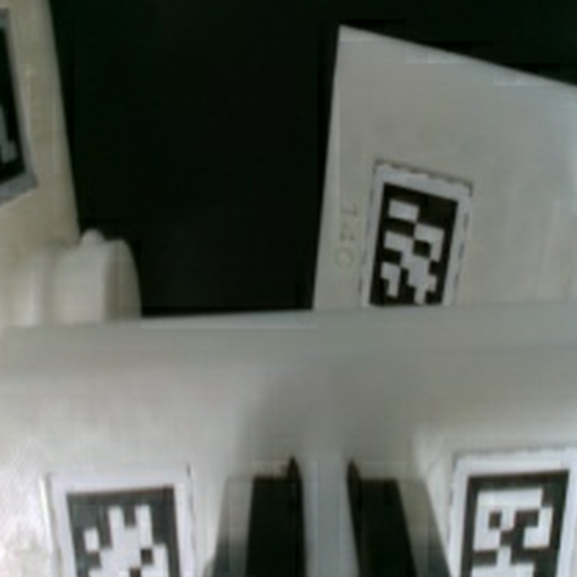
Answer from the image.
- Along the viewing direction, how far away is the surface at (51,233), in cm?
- 12.2 centimeters.
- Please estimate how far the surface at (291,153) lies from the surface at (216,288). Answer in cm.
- 3.4 centimeters.
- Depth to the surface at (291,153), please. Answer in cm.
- 12.9 centimeters.
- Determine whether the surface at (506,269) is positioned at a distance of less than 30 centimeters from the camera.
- Yes.
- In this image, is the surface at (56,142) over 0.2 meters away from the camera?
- No.
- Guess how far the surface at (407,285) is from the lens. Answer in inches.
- 4.7 inches.
